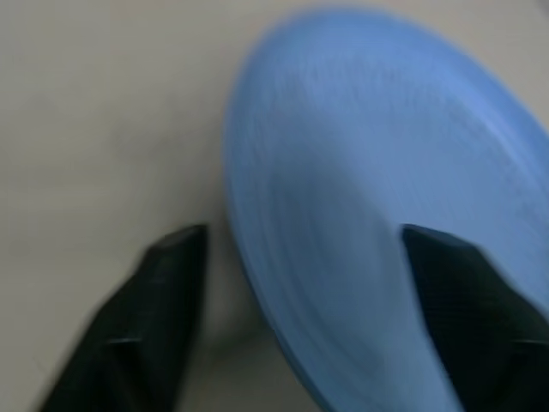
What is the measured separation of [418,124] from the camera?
0.165 m

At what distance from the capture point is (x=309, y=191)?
122 millimetres

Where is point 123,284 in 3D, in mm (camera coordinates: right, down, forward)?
(-31, 16, 69)

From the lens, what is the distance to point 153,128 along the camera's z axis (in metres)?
0.110

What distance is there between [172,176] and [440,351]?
0.088 m

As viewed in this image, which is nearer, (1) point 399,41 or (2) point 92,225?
(2) point 92,225

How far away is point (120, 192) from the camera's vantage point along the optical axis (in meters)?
0.098

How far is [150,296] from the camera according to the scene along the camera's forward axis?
0.215 feet

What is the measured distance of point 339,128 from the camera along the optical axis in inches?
5.55

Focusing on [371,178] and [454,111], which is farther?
[454,111]

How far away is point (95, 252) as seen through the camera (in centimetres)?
8.8

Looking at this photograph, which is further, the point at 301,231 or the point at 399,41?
the point at 399,41

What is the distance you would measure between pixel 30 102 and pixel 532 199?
0.771 feet

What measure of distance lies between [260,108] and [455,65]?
0.421 feet

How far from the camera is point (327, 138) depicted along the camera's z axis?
0.136 meters

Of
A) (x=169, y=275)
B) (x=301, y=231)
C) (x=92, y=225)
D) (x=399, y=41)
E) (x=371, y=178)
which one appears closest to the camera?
(x=169, y=275)

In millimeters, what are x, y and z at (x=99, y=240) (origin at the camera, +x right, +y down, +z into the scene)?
(-47, 9, 90)

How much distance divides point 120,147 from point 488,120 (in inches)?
7.45

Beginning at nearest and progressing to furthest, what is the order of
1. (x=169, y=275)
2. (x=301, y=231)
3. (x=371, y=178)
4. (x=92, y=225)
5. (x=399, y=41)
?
(x=169, y=275), (x=92, y=225), (x=301, y=231), (x=371, y=178), (x=399, y=41)

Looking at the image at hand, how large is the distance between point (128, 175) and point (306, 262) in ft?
0.201

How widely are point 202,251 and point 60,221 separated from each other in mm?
38

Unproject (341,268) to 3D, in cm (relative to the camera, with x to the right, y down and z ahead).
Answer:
(2.3, 2.1, 11.5)

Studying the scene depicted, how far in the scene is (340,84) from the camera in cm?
14.8
